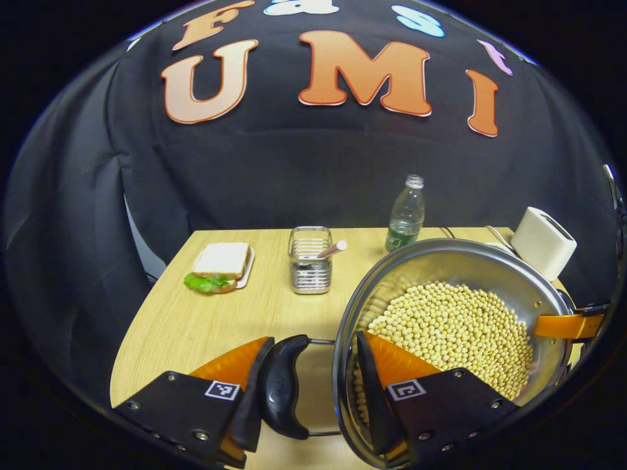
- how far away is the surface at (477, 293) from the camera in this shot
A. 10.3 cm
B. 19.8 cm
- B
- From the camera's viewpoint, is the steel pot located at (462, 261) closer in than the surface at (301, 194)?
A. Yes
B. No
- A
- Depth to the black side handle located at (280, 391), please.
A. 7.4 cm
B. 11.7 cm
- A
